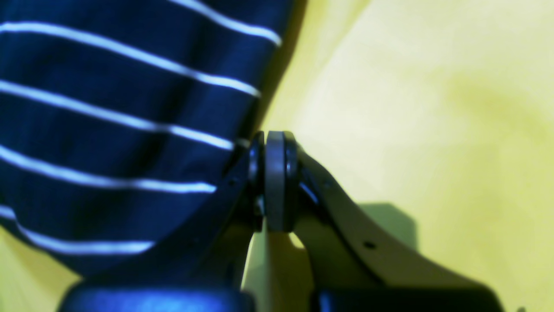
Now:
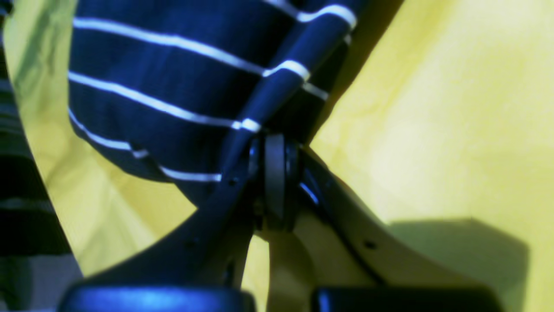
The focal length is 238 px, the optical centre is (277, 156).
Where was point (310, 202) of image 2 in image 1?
on the gripper
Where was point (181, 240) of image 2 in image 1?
on the gripper
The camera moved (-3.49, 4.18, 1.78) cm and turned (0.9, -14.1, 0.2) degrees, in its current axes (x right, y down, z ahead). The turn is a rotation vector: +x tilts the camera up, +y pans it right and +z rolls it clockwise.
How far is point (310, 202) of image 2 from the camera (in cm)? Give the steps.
Same point in image 1: it moves with the camera, so can't triangulate
Depth ~ 8.3 cm
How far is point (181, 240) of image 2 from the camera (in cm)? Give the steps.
Same point in image 1: it moves with the camera, so can't triangulate
Depth ~ 5.8 cm
